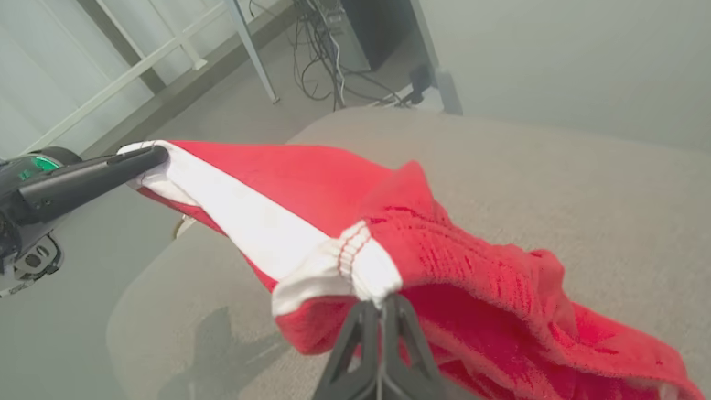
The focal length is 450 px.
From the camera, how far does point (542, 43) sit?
712mm

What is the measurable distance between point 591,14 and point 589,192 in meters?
0.373

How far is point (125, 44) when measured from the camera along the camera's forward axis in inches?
66.32

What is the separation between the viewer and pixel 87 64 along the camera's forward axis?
1.669 meters

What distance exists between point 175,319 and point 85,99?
1.519m

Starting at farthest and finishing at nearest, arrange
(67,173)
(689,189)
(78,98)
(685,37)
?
(78,98), (685,37), (689,189), (67,173)

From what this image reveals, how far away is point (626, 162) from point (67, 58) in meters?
1.823

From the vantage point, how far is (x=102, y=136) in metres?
1.735

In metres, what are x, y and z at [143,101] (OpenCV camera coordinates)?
(-0.819, -0.378, 1.793)

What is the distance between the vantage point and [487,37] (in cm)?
77.9

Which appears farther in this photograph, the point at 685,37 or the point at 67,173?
the point at 685,37

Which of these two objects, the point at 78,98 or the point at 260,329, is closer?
the point at 260,329

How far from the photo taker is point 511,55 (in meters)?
0.777

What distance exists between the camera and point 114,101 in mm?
1739

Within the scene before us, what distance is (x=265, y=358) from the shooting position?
0.390 meters

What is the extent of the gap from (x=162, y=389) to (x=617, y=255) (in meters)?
0.425

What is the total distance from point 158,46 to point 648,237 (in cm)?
181.2

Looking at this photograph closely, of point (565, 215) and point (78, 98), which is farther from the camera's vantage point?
point (78, 98)

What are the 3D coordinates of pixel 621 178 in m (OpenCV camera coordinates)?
(0.223, -0.018, 0.370)

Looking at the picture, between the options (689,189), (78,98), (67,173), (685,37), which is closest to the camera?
(67,173)

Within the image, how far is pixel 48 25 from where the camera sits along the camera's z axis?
158.4 cm

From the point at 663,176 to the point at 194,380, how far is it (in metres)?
0.452

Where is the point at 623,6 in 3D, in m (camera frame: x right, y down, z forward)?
(0.347, -0.250, 0.582)
